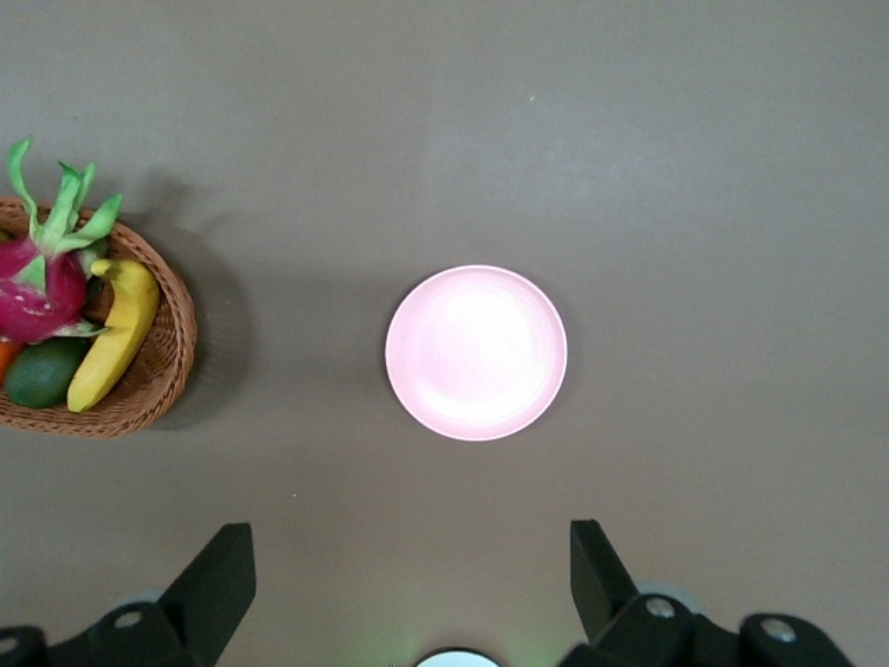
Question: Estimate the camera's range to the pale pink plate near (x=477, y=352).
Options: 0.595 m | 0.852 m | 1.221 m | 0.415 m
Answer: 0.595 m

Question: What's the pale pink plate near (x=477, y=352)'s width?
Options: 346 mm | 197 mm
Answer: 197 mm

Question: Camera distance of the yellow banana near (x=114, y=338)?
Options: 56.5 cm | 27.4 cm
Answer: 56.5 cm

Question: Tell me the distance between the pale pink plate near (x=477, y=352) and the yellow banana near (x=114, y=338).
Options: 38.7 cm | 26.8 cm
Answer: 38.7 cm

